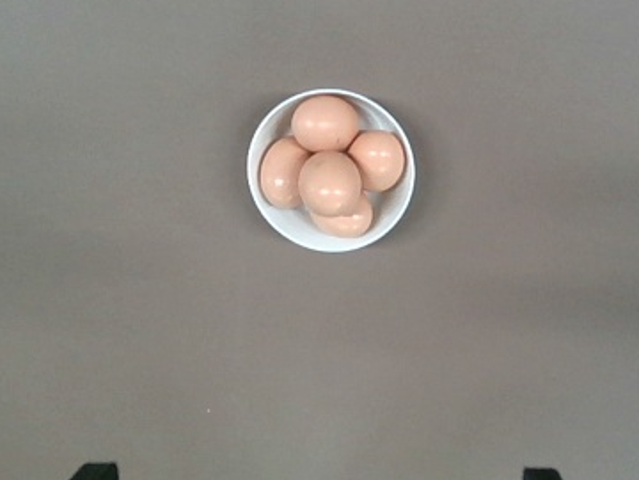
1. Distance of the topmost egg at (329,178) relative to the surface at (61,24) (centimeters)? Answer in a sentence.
The estimated distance from the topmost egg at (329,178) to the surface at (61,24) is 23.8 centimeters.
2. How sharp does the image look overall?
Slightly soft and grainy
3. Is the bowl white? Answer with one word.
Yes
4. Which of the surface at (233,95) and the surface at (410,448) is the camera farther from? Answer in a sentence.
Between the surface at (233,95) and the surface at (410,448), the greater distance from the camera belongs to the surface at (410,448).
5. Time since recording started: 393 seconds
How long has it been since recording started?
It has been 393 seconds since recording started.
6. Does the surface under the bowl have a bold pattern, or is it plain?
The surface is a plain grey-brown with no bold pattern.
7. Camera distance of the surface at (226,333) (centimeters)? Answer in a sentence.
The depth of the surface at (226,333) is 59.5 centimeters.
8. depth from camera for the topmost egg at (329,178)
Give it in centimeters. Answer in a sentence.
Looking through the camera, the topmost egg at (329,178) is about 45.8 centimeters away.
